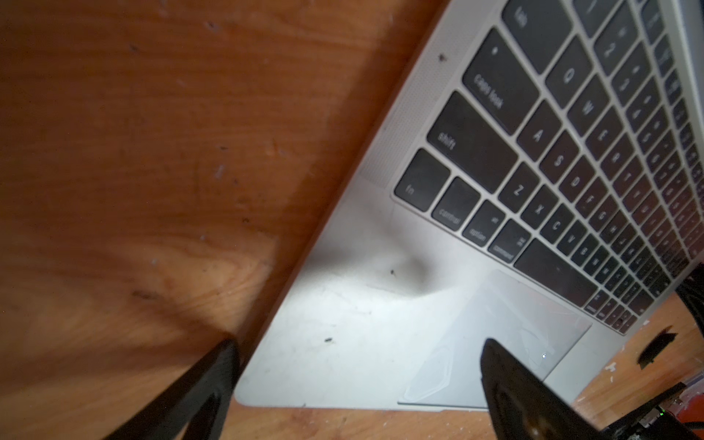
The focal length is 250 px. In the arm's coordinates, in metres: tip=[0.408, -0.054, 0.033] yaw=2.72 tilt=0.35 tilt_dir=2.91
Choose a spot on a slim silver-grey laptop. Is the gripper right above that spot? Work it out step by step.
Slim silver-grey laptop: pixel (514, 225)
Where the gripper would land: (350, 337)
Offset right in the image ≈ 0.075 m
Offset up in the image ≈ 0.037 m
Image right, in the arm's axes = (cos(yaw), sin(yaw)) = (cos(2.72), sin(2.72)) = (-0.912, 0.409)
Image up, in the arm's axes = (-sin(yaw), cos(yaw)) = (-0.409, -0.912)
Move = offset right × image right + offset up × image up = 0.075 × (-0.912, 0.409) + 0.037 × (-0.409, -0.912) = (-0.084, -0.003) m
Target = tip + move = (0.408, -0.054) + (-0.084, -0.003) = (0.324, -0.057) m
Distance to move = √((-0.084)² + (-0.003)²) = 0.084 m
Lined up (within 0.02 m)? 0.084 ≥ 0.02, so no
